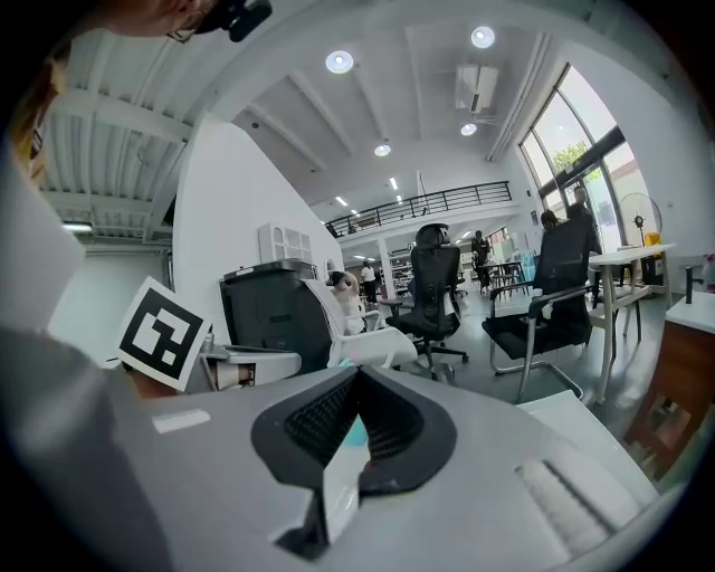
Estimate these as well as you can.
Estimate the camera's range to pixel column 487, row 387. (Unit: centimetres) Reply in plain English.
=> Seen from the camera, pixel column 487, row 387 lies at a depth of 83.2 cm.
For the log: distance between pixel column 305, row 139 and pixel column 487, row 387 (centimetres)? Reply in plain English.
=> As the crow flies, pixel column 305, row 139 to pixel column 487, row 387 is 699.5 cm.
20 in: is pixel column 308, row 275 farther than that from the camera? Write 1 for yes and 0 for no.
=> 1
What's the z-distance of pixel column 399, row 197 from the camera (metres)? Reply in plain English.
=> The estimated depth of pixel column 399, row 197 from the camera is 6.144 m.
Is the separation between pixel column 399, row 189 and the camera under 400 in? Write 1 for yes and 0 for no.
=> 1
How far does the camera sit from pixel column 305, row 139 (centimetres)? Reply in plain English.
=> From where the picture was taken, pixel column 305, row 139 is about 438.6 cm away.
